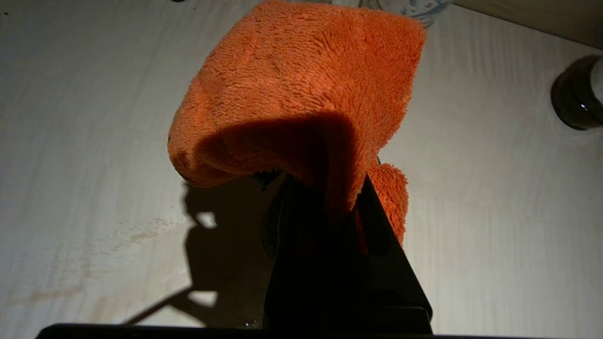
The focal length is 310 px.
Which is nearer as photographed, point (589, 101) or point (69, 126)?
point (69, 126)

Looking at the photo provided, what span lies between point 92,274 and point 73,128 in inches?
4.53

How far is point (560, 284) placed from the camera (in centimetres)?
29.7

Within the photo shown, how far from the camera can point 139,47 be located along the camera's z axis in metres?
0.259

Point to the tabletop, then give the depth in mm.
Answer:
(85, 141), 242 mm

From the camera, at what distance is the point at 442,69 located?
30.7 cm

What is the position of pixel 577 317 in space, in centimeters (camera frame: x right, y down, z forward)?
(26.7, 14.0, 29.6)

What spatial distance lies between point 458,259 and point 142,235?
0.275 meters

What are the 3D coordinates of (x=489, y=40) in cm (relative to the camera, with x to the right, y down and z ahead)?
(19.7, -13.9, 32.0)

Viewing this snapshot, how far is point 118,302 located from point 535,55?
45.9cm

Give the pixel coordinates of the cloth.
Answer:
[301,89]

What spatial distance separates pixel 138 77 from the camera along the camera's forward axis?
0.256 meters

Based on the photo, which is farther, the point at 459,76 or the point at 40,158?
the point at 459,76

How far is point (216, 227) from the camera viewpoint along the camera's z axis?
0.251 metres

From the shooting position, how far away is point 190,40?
0.268m

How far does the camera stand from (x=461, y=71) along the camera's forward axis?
1.017 ft

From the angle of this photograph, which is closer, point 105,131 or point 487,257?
point 105,131

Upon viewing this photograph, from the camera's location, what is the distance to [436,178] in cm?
29.0

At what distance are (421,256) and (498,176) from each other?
11.4 centimetres
